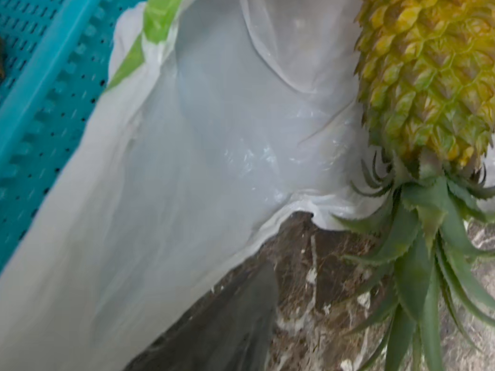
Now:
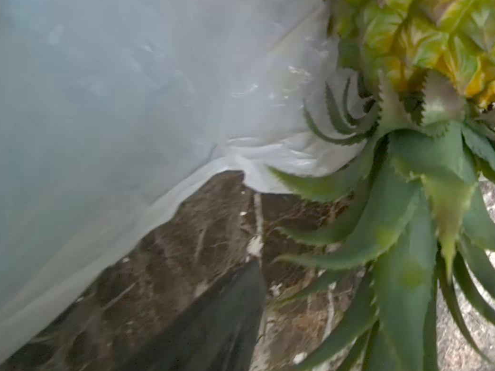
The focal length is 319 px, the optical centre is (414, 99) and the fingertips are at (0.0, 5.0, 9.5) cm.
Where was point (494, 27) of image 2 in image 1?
[459, 119]
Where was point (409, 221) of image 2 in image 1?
[414, 239]
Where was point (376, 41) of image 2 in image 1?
[391, 131]
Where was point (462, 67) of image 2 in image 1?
[442, 143]
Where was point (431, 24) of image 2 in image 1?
[421, 121]
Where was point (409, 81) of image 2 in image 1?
[412, 152]
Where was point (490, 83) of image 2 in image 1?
[463, 150]
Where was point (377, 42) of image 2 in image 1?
[392, 131]
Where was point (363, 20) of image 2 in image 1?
[383, 119]
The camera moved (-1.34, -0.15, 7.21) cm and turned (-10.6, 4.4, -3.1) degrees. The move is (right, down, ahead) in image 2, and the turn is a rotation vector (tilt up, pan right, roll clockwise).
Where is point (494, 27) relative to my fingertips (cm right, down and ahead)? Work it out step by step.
In image 1: (459, 119)
Lens distortion: small
Corrected for the turn = (459, 119) rotated by (10.6, -4.4, 3.1) degrees = (435, 62)
Shift in x = 435 − 494 = -59 px
Pixels from centre = 435 − 414 = 21 px
Depth = (focal length × move right − pixels from centre × move ahead) ÷ shift = (319 × (-1.34) − 21 × 7.21) ÷ (-59) = (-427.46 − 151.41) ÷ (-59) = -578.87 ÷ (-59) = 9.8 cm
Right of the camera = (x − centre x) × depth ÷ focal length = (494 − 414) × 9.8 ÷ 319 = 2.5 cm
Down from the camera = (y − centre y) × depth ÷ focal length = (27 − 99) × 9.8 ÷ 319 = -2.2 cm
From the fingertips = (right, down, depth) − fingertips = (2.5, -2.2, 9.8) − (0.0, 5.0, 9.5) = (2.5, -7.2, 0.3) cm
Between the fingers? no
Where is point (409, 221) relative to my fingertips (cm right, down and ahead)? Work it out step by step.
In image 1: (414, 239)
Lens distortion: small, but non-square pixels can throw off triangulation
Depth by eye ≈ 9.2 cm
Right of the camera ≈ -0.1 cm
Down from the camera ≈ 3.3 cm
From the fingertips = (right, down, depth) − fingertips = (-0.1, 3.3, 9.2) − (0.0, 5.0, 9.5) = (-0.1, -1.7, -0.3) cm
Between the fingers? maybe
